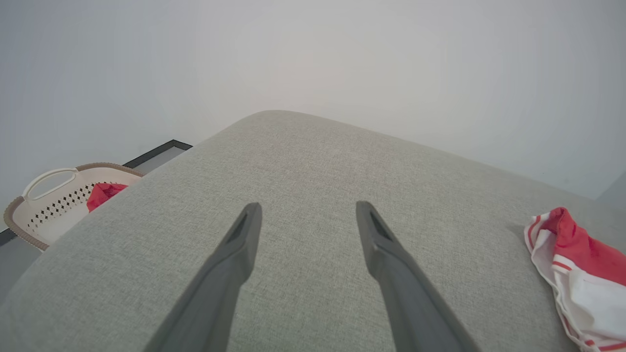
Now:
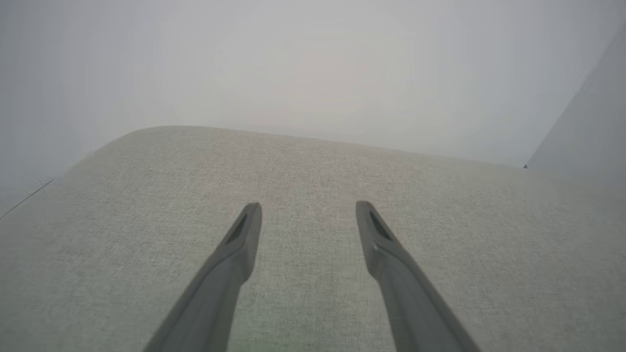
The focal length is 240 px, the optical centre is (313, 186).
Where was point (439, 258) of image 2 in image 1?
[502, 225]
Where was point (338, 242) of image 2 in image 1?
[429, 199]
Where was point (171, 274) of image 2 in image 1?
[324, 190]
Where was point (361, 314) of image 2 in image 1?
[445, 238]
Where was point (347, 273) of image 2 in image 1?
[435, 216]
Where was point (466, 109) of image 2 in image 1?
[541, 138]
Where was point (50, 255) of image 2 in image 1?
[247, 168]
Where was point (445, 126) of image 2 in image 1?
[518, 151]
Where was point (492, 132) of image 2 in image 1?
[565, 165]
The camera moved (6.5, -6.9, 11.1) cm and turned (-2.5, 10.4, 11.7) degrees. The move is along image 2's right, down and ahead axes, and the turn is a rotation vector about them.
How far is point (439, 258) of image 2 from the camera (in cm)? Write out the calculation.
Same point in image 1: (502, 225)
Lens distortion: small
Without the rotation = (502, 225) rotated by (2.5, -10.4, -11.7) degrees = (442, 180)
Shift in y = 180 − 258 = -78 px
Pixels from centre = 180 − 186 = -6 px
Depth = (focal length × move down − pixels from centre × move ahead) / shift = (240 × (-6.9) − (-6) × 11.1) / (-78) = (-1656 − (-66.6)) / (-78) = -1589.4 / (-78) = 20.4 cm
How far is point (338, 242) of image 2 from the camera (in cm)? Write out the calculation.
Same point in image 1: (429, 199)
Lens distortion: small
Without the rotation = (429, 199) rotated by (2.5, -10.4, -11.7) degrees = (379, 170)
Shift in y = 170 − 242 = -72 px
Pixels from centre = 170 − 186 = -16 px
Depth = (focal length × move down − pixels from centre × move ahead) / shift = (240 × (-6.9) − (-16) × 11.1) / (-72) = (-1656 − (-177.6)) / (-72) = -1478.4 / (-72) = 20.5 cm
